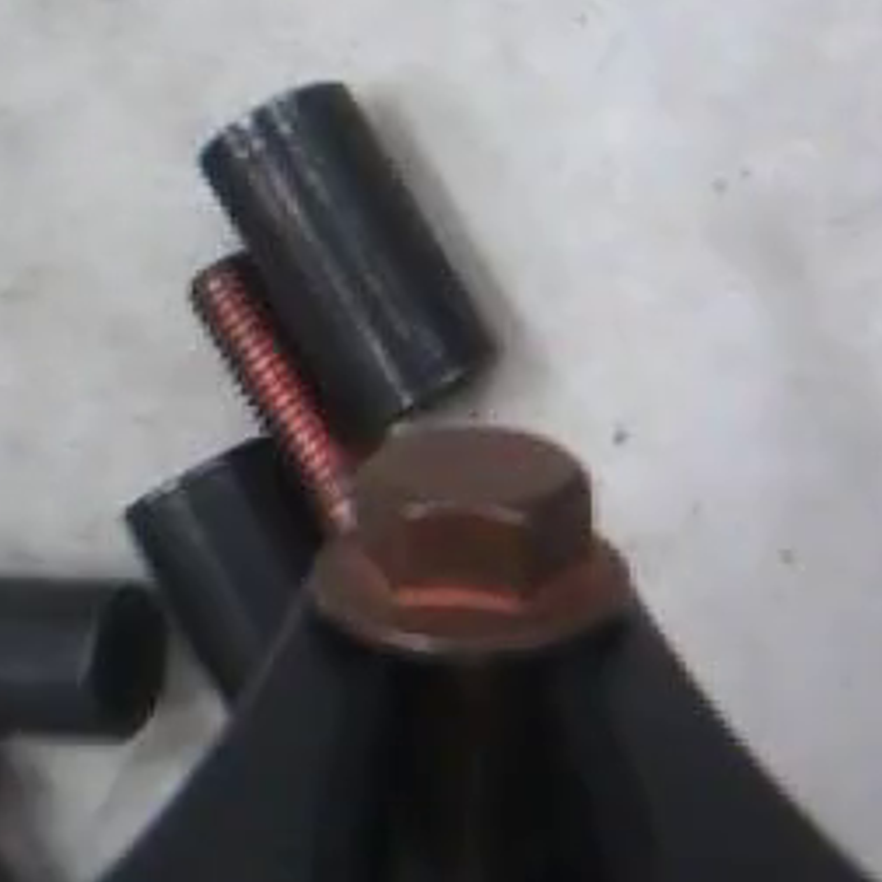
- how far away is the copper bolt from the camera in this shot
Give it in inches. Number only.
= 4.0
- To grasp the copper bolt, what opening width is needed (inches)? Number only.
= 0.7
